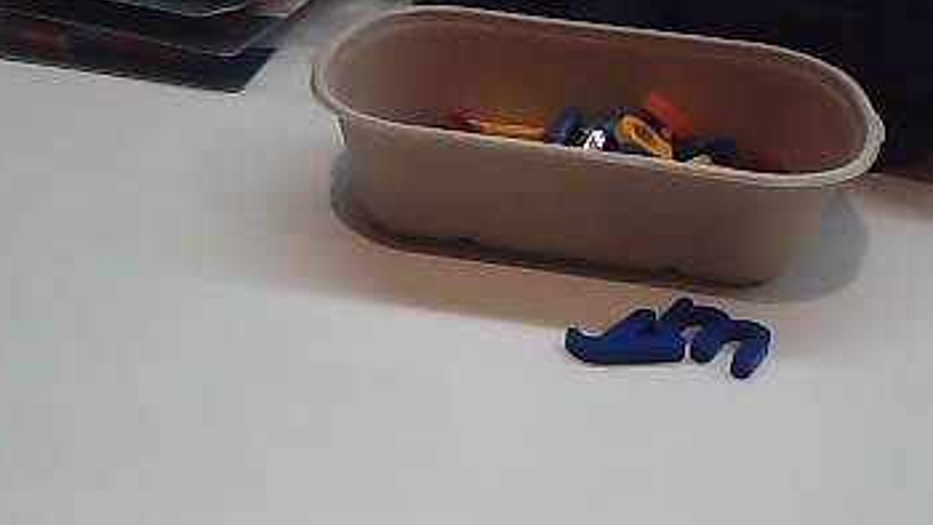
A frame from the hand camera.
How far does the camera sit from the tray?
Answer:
37.3 centimeters.
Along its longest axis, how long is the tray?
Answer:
16.2 centimeters.
